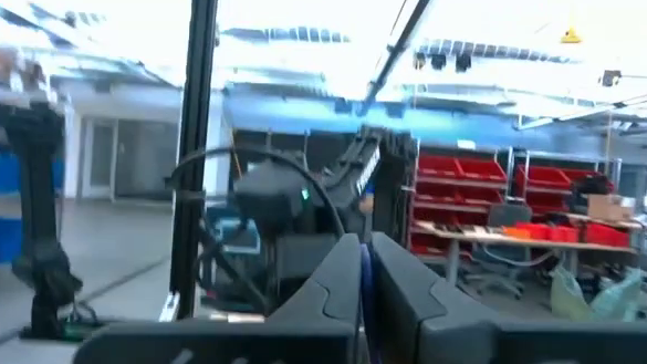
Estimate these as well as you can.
Operator: Depth to pixel (x=633, y=207), please.
[A] 6.6 ft
[B] 10.2 ft
Robot: [B] 10.2 ft
Operator: Estimate how far from the lens pixel (x=614, y=132) is.
[A] 29.4 ft
[B] 57.3 ft
[C] 15.1 ft
Robot: [C] 15.1 ft
Operator: which one closer to camera, pixel (x=473, y=133) or pixel (x=492, y=253)?
[A] pixel (x=492, y=253)
[B] pixel (x=473, y=133)
Robot: [A] pixel (x=492, y=253)
Operator: Distance from camera: which is greater, pixel (x=404, y=14) or pixel (x=586, y=96)?
[A] pixel (x=586, y=96)
[B] pixel (x=404, y=14)
Robot: [A] pixel (x=586, y=96)
